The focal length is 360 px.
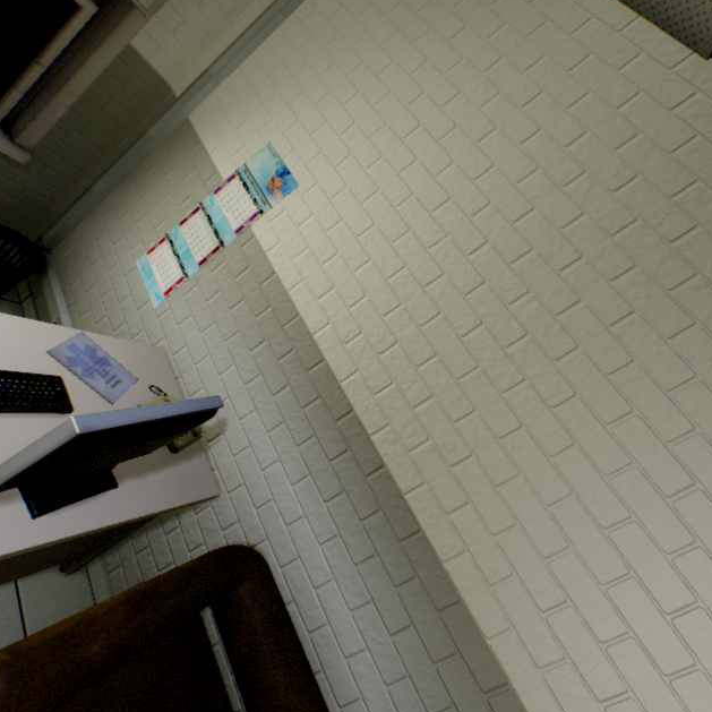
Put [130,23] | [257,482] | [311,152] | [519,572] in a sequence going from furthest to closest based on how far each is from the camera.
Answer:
[130,23]
[311,152]
[257,482]
[519,572]

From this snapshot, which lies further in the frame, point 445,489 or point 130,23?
point 130,23

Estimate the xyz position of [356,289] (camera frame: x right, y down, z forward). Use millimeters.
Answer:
(0, -285, 1549)

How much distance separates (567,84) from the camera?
1381 millimetres

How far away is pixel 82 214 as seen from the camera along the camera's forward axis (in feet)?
7.40

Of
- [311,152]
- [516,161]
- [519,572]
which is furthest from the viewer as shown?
[311,152]

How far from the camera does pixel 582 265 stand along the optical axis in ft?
4.14

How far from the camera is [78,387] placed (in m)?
1.33

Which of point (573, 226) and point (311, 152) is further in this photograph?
point (311, 152)

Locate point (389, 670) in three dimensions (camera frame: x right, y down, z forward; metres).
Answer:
(0.12, 1.10, 1.26)

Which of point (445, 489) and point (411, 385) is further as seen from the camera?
point (411, 385)

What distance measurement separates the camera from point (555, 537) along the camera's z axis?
1162mm

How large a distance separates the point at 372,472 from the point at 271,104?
6.25ft

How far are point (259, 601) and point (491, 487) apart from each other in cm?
96

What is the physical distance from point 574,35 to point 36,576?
319cm

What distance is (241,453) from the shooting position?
1.61m

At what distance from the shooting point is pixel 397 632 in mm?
1276

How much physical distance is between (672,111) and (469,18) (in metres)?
0.92

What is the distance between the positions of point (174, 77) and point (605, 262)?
2552 millimetres

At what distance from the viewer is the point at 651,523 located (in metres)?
1.09

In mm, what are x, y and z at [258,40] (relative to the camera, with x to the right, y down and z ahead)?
(-530, -1717, 1966)

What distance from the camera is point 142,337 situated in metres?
1.94

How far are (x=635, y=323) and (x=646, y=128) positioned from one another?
2.29 feet
